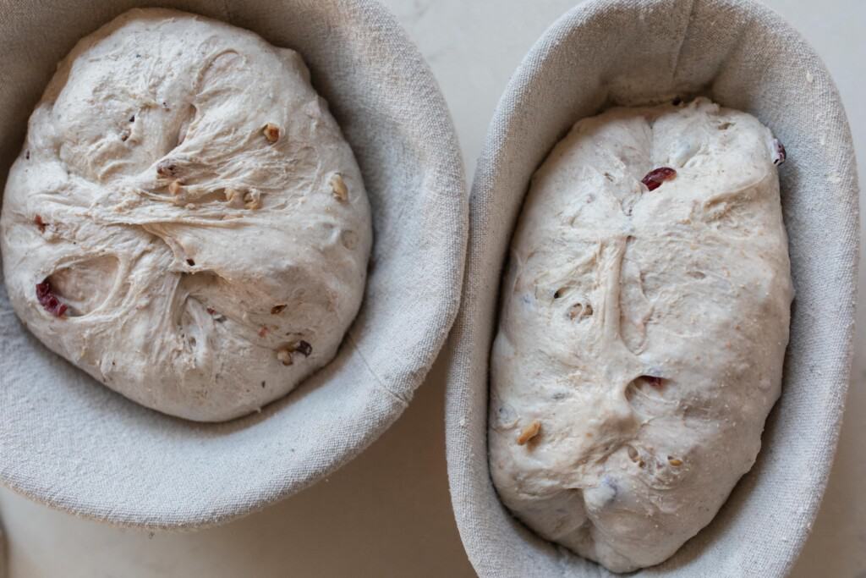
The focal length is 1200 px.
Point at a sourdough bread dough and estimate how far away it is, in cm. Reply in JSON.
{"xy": [641, 330], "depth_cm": 53.5}
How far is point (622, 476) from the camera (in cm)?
53.0
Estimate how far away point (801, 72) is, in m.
0.556
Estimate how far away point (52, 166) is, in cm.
55.4
